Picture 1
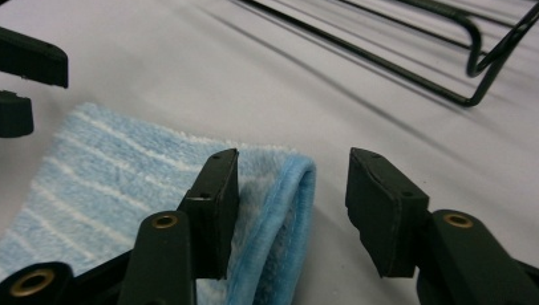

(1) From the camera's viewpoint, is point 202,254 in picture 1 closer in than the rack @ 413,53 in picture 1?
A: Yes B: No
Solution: A: Yes
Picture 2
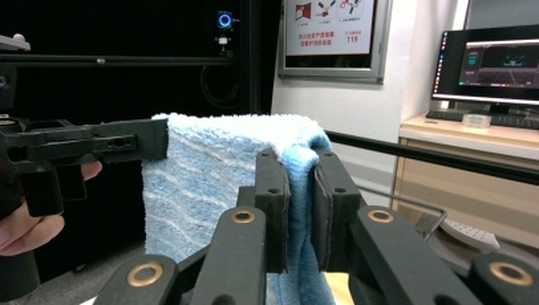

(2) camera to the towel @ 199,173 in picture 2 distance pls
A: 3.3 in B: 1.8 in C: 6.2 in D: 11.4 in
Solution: C: 6.2 in
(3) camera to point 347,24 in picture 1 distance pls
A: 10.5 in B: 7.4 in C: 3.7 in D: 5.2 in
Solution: B: 7.4 in
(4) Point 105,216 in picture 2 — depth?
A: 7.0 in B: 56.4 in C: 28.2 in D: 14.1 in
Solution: B: 56.4 in
